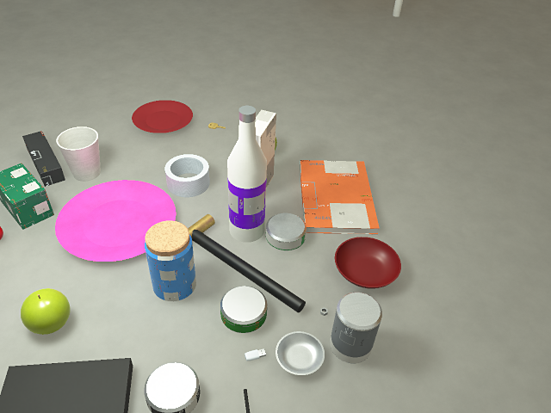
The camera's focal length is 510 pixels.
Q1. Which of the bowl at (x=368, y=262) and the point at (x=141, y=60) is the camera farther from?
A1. The point at (x=141, y=60) is further away.

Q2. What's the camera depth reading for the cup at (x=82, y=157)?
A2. It's about 44.8 inches away.

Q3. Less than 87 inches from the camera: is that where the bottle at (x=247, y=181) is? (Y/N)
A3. Y

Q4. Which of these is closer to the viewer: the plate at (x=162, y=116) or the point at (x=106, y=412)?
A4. Going with the point at (x=106, y=412).

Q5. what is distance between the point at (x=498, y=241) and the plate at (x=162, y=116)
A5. About 35.9 inches, straight-line.

